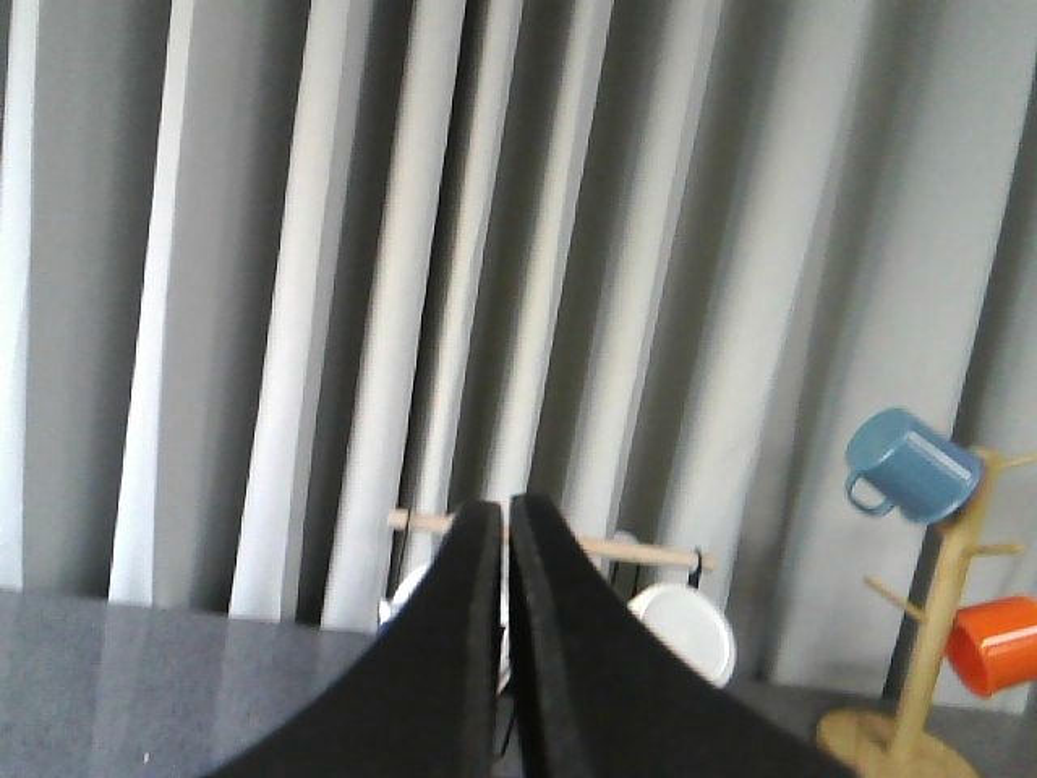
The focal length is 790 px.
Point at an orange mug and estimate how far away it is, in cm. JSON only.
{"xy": [992, 644], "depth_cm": 62.9}
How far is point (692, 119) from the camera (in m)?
0.639
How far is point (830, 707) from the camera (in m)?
0.750
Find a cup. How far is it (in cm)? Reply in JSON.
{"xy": [682, 616], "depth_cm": 52.9}
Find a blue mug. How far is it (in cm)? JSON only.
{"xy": [927, 477], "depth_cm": 60.0}
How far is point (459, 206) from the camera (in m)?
0.655
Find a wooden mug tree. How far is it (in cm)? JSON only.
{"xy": [883, 746], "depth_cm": 67.9}
